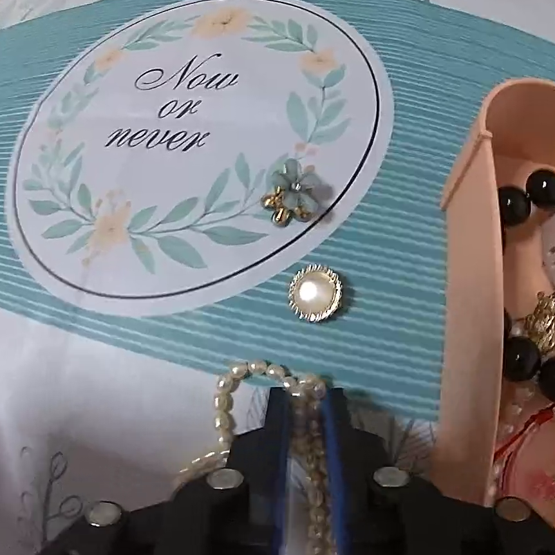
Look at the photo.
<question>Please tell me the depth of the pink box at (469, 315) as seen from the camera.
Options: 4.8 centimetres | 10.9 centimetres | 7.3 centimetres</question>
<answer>10.9 centimetres</answer>
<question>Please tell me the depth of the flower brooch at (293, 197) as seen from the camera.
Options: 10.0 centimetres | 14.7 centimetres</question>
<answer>14.7 centimetres</answer>
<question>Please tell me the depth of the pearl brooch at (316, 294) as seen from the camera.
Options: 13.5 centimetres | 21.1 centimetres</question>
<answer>13.5 centimetres</answer>
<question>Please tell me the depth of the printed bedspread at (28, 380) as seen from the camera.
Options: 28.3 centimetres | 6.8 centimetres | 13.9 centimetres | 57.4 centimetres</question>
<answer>13.9 centimetres</answer>
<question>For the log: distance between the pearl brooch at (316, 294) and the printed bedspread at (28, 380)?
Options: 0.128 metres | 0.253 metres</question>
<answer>0.128 metres</answer>
